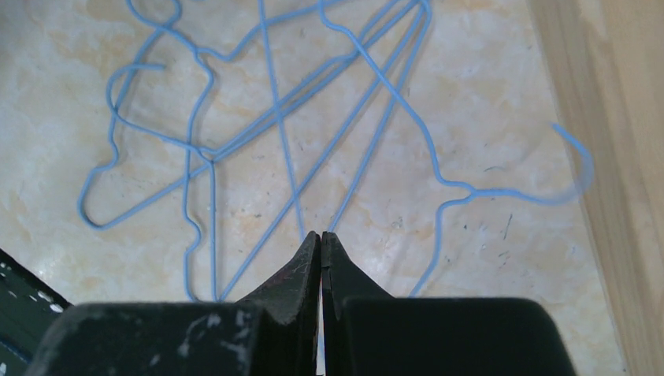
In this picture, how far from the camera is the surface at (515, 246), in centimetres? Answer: 31.4 centimetres.
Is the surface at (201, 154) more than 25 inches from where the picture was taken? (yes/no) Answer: No.
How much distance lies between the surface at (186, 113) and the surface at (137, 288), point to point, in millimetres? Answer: 175 millimetres.
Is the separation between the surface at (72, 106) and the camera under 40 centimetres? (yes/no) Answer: Yes.
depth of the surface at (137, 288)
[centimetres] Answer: 32.5 centimetres.
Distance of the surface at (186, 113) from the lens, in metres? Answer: 0.306 metres.
